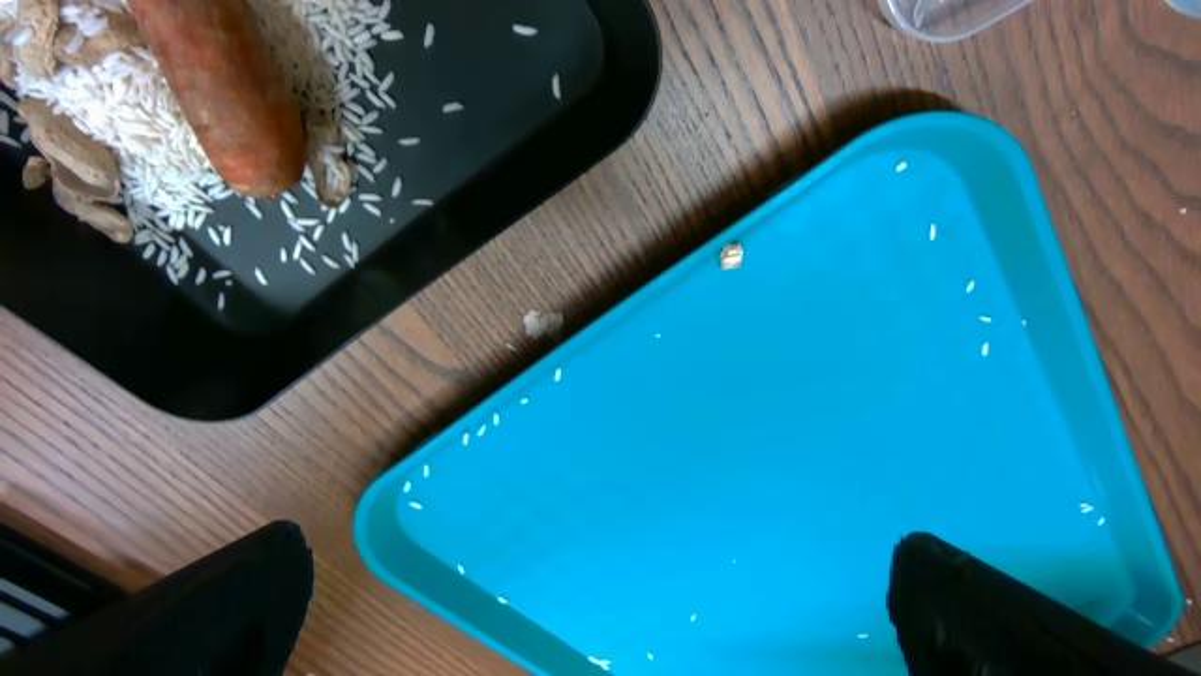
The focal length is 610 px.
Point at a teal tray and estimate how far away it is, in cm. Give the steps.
Position in the image: (644, 524)
Opposite edges: (414, 597), (1097, 356)
Apparent size = sqrt((1097 - 414)^2 + (597 - 356)^2) = 724 px
Actual size: about 31.6 cm
Distance = focal length * actual size / apparent size = 610 * 31.6 / 724 = 26.6 cm
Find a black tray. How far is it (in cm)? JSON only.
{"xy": [201, 359], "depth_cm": 20.5}
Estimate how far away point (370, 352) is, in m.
0.233
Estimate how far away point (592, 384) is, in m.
0.245
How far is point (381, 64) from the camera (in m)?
0.179
